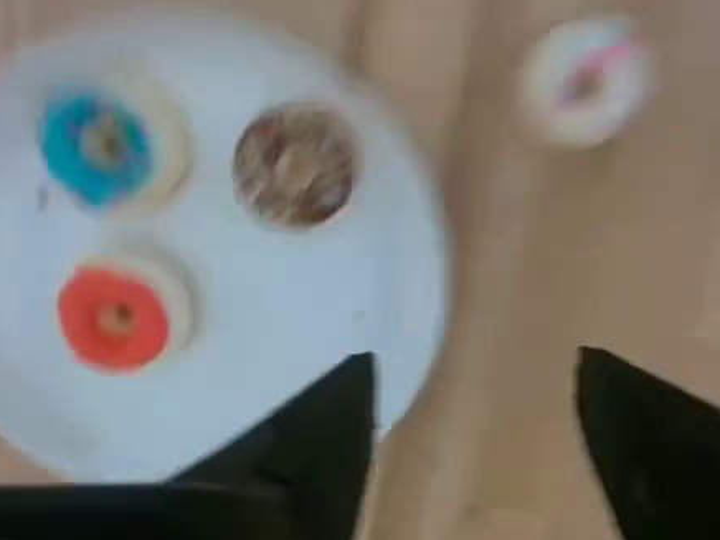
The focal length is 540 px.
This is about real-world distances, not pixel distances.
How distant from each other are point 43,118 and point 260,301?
10.1 cm

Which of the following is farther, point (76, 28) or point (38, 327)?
point (38, 327)

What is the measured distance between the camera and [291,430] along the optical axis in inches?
2.84

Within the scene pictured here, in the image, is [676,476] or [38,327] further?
[38,327]

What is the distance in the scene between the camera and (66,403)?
0.782ft

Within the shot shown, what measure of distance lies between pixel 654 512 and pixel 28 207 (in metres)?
0.234

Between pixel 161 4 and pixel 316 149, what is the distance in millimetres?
74

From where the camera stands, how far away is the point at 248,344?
236 mm

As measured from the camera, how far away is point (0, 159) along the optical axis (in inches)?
8.47

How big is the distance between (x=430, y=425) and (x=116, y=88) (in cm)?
19.5

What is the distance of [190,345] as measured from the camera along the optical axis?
23.5cm

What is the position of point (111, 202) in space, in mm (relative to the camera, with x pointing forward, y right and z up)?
(208, -91, 25)

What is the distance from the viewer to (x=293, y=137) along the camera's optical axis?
208 mm

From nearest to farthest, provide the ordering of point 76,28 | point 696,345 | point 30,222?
point 76,28 → point 30,222 → point 696,345

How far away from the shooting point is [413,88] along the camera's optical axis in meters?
0.213

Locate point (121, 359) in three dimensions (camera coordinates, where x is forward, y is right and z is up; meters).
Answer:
(0.226, -0.095, -0.036)

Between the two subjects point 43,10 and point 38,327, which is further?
point 38,327

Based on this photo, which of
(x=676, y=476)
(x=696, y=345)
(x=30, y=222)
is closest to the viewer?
(x=676, y=476)

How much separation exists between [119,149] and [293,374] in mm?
112

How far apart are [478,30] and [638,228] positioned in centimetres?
11.2

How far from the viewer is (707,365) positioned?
0.250m

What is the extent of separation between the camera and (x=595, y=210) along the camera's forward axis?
22.8 centimetres

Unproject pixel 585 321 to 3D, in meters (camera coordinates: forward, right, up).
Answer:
(0.243, 0.107, -0.024)
